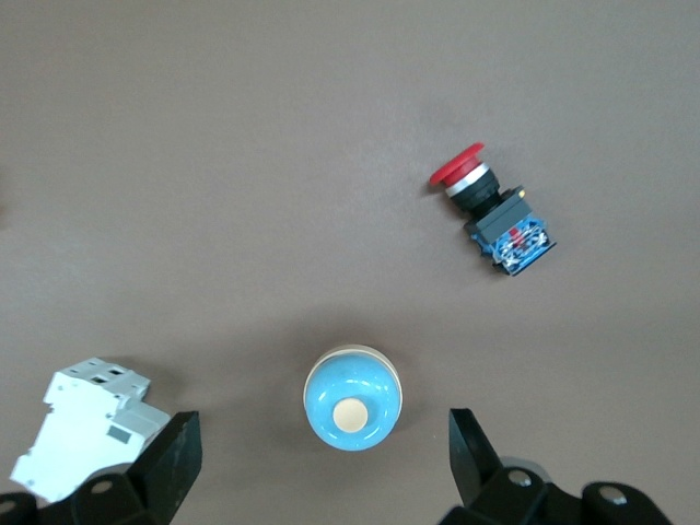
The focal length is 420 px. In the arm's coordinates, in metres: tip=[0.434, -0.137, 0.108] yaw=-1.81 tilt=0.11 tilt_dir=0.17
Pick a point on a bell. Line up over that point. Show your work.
Bell: at (353, 396)
Going straight down, the gripper lands at: (339, 359)
Offset right in the image ≈ 0.009 m
Offset up in the image ≈ -0.018 m
Image right, in the arm's axes = (cos(yaw), sin(yaw)) = (cos(-1.81), sin(-1.81)) = (-0.237, -0.972)
Image up, in the arm's axes = (-sin(yaw), cos(yaw)) = (0.972, -0.237)
Move = offset right × image right + offset up × image up = 0.009 × (-0.237, -0.972) + (-0.018) × (0.972, -0.237) = (-0.020, -0.004) m
New position = tip + move = (0.434, -0.137) + (-0.020, -0.004) = (0.414, -0.141) m
Distance to move = √((-0.020)² + (-0.004)²) = 0.02040 m
Lined up before the move (within 0.02 m)? 0.02040 ≥ 0.02, so no
